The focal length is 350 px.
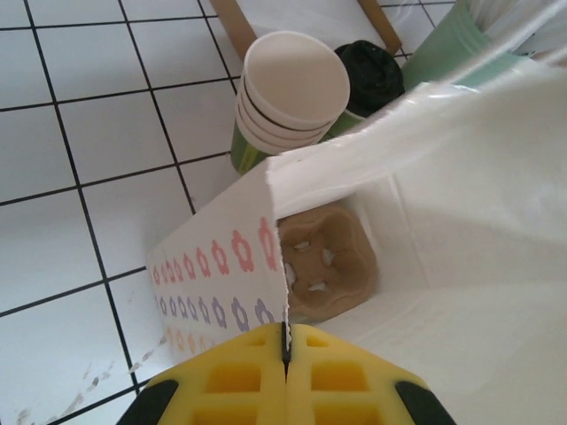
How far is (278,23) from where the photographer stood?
451 millimetres

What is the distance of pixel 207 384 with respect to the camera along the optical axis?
0.066 meters

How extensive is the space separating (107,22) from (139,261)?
0.297 meters

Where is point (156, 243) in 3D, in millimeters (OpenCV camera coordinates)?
(-127, 29, 354)

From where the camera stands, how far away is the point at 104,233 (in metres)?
0.343

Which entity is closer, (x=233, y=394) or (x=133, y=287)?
(x=233, y=394)

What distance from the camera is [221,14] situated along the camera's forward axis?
45.8cm

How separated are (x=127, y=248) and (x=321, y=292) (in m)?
0.198

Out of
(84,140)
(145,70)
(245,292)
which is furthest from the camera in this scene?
(145,70)

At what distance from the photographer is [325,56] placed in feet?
0.965

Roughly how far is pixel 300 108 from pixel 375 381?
27.5 cm

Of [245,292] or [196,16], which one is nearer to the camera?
[245,292]

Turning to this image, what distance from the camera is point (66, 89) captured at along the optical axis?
37.8cm

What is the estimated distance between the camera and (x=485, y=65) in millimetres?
385

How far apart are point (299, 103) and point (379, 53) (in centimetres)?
12.2

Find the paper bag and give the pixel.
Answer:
(221, 266)

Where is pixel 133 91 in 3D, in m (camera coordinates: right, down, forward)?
(-0.171, -0.141, 0.400)

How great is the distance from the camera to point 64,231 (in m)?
0.332
